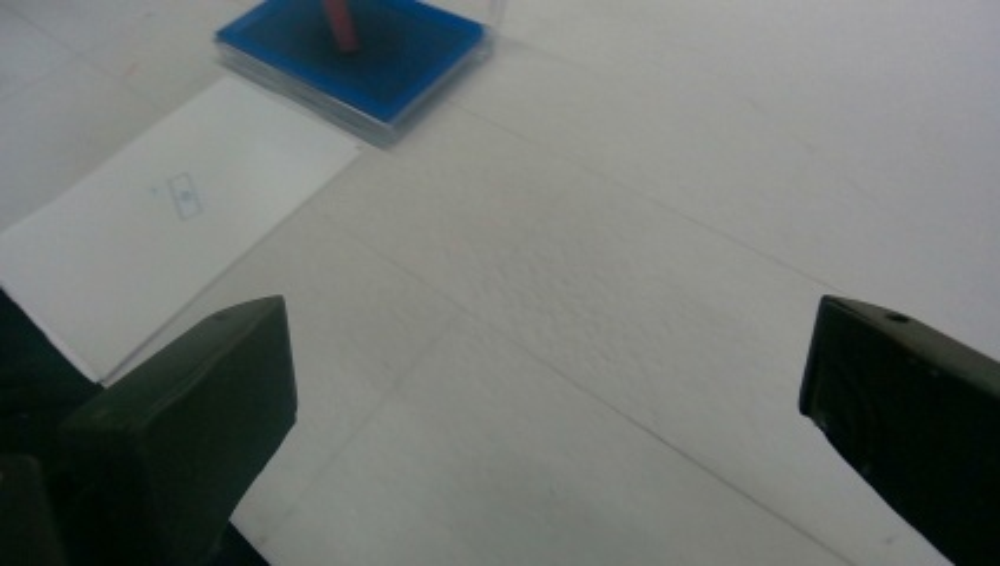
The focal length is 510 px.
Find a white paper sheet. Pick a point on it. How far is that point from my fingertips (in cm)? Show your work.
Where the fingertips would meet: at (539, 312), depth ≈ 11.2 cm
White paper sheet: at (112, 255), depth ≈ 23.1 cm
Forward = object depth - fingertip depth = 23.1 - 11.2 = 11.9 cm
Right of the fingertips ≈ -18.5 cm
Down from the fingertips ≈ -1.9 cm
Total distance = sqrt(forward^2 + right^2 + down^2) = sqrt(11.9^2 + (-18.5)^2 + (-1.9)^2) = 22.1 cm
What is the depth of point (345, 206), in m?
0.238
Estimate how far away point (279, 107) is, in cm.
27.6
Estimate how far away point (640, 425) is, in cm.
18.1
